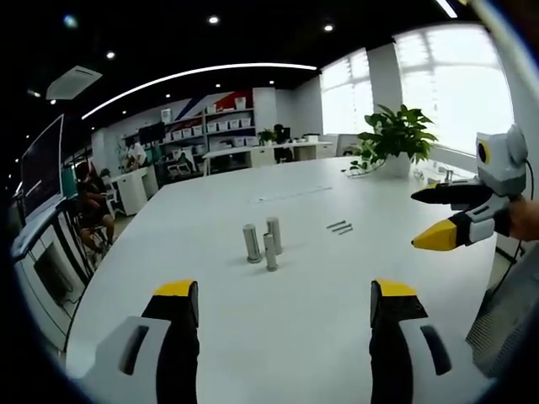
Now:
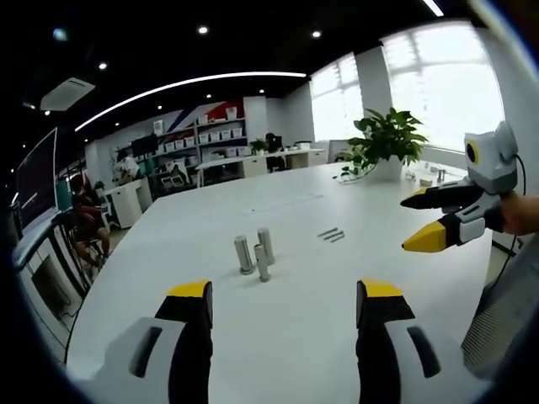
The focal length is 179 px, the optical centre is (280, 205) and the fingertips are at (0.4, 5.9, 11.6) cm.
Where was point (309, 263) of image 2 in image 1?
[317, 254]
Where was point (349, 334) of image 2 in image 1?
[361, 332]
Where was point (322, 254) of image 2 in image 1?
[331, 246]
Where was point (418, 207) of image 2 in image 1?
[429, 201]
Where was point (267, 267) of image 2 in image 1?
[275, 257]
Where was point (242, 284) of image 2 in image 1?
[250, 272]
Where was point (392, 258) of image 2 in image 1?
[401, 255]
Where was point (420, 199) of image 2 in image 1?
[431, 193]
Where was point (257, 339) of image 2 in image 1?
[263, 329]
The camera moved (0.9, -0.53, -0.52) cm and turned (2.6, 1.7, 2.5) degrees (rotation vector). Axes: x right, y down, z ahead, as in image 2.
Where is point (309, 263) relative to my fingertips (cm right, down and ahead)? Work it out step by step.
Match in image 1: (317, 254)
Lens distortion: small
Without the rotation = (317, 254) rotated by (-2.6, -1.7, -2.5) degrees = (314, 261)
Parallax in x = 314 − 309 = 5 px, too small to triangulate
Depth ≈ 29.3 cm
Right of the camera ≈ 5.0 cm
Down from the camera ≈ 9.9 cm
From the fingertips = (right, down, depth) − fingertips = (5.0, 9.9, 29.3) − (0.4, 5.9, 11.6) = (4.6, 4.0, 17.7) cm
Between the fingers? no
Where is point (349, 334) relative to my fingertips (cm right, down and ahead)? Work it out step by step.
Match in image 1: (361, 332)
Lens distortion: too large to triangulate
Depth ≈ 15.2 cm
Right of the camera ≈ 7.9 cm
Down from the camera ≈ 14.7 cm
From the fingertips = (right, down, depth) − fingertips = (7.9, 14.7, 15.2) − (0.4, 5.9, 11.6) = (7.5, 8.8, 3.6) cm
Between the fingers? no
